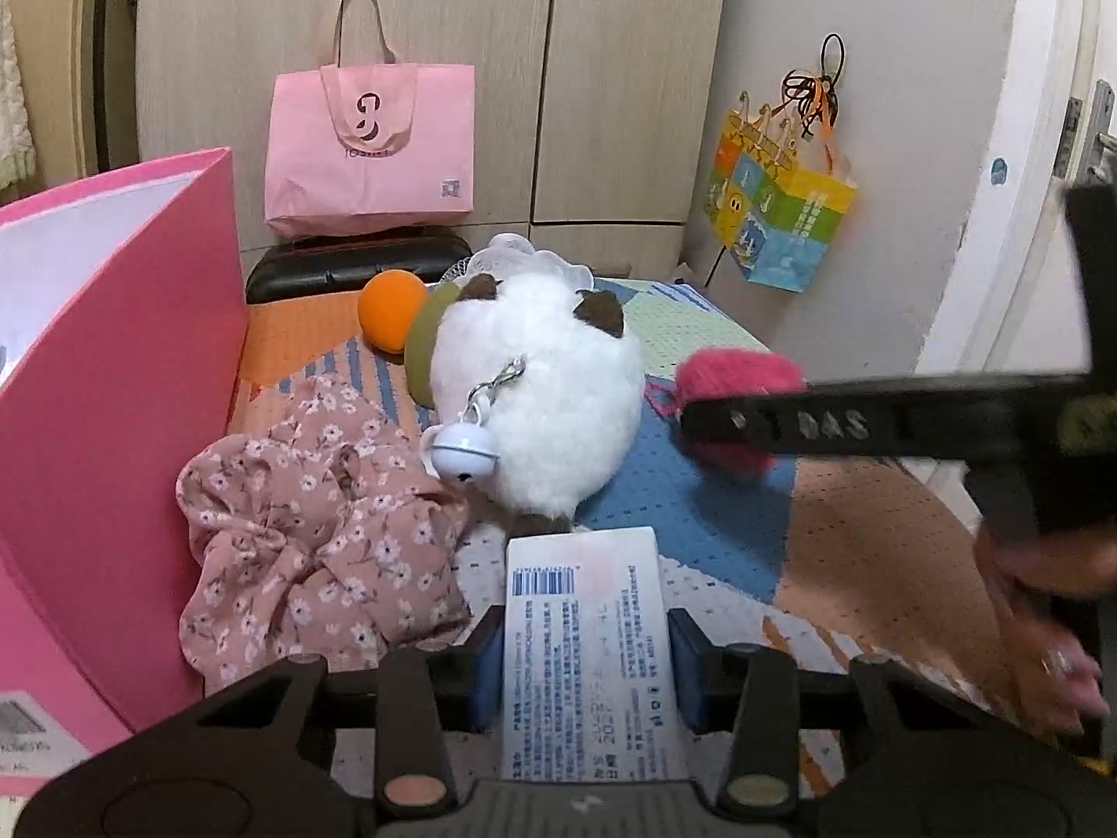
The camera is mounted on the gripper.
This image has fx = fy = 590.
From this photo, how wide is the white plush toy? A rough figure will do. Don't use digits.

Seventy-four millimetres.

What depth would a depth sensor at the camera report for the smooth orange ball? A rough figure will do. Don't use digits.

Two hundred seventy-five millimetres.

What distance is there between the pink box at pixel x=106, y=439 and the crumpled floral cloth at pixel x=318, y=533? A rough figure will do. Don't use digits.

Sixty-eight millimetres.

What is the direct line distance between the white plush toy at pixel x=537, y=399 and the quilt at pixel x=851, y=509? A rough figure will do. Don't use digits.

One hundred forty-nine millimetres.

